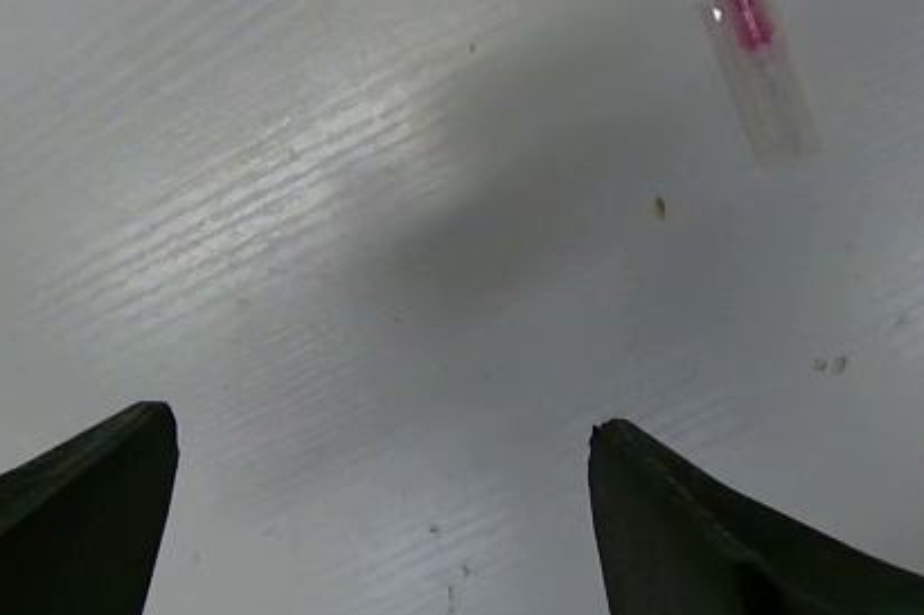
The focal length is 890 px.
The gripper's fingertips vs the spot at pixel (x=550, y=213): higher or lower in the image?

lower

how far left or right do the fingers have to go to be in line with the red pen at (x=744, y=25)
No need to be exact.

right by 0.09 metres

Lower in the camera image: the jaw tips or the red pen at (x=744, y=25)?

the jaw tips

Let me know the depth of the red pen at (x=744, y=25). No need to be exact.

0.22 metres

